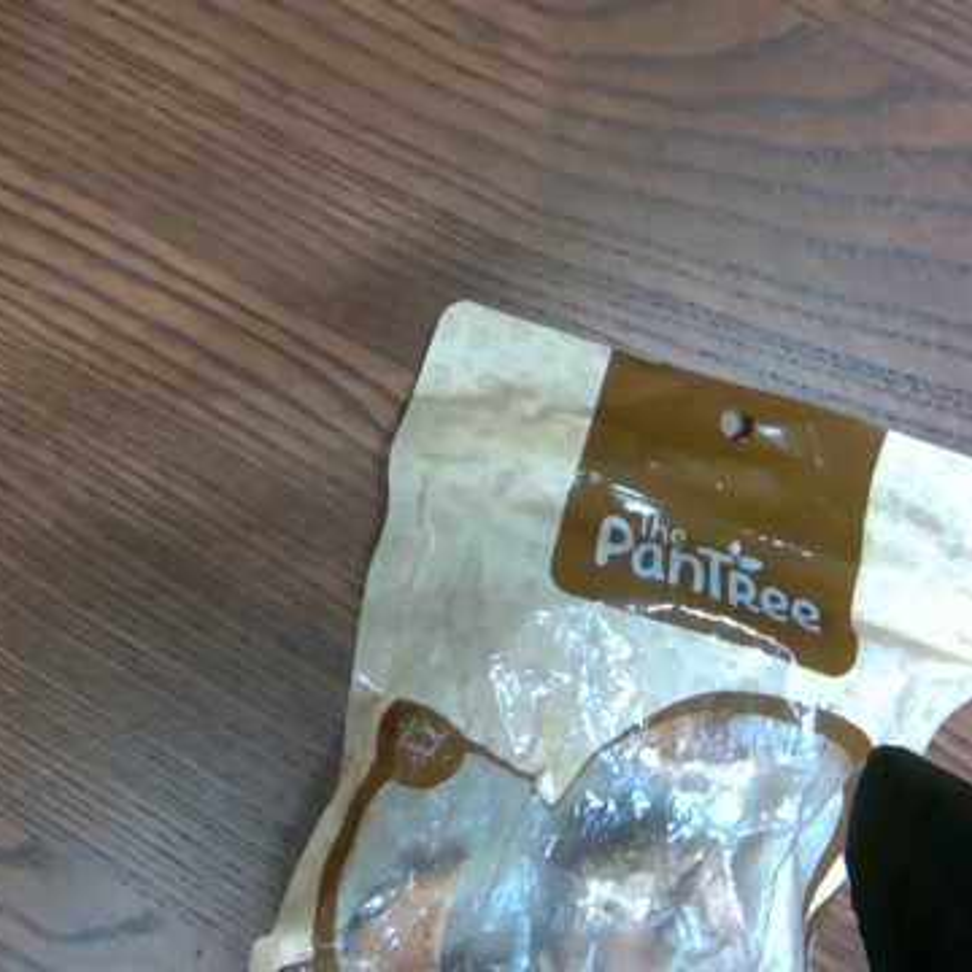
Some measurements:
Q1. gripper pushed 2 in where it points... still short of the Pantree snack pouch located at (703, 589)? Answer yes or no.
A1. yes

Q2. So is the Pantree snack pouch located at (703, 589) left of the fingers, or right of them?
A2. right

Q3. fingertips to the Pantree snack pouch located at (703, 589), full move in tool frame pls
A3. right 3.0 in, then down 1.4 in, then forward 3.8 in

